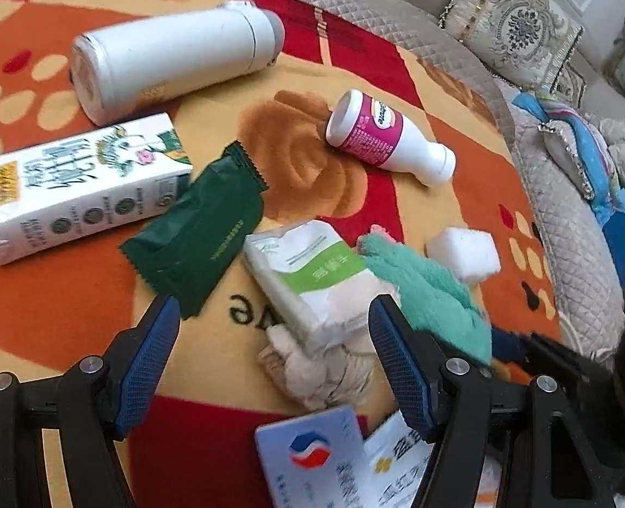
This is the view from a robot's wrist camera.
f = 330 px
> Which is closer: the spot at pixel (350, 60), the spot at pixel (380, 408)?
the spot at pixel (380, 408)
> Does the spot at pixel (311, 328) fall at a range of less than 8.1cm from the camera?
nope
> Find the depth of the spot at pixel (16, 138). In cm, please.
14.7cm
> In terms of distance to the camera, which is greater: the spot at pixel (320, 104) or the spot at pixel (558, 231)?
the spot at pixel (558, 231)
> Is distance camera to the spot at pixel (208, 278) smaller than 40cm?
yep
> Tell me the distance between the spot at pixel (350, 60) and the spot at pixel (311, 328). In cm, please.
34.6cm
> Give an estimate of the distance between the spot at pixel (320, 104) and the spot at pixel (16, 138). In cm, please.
25.4cm
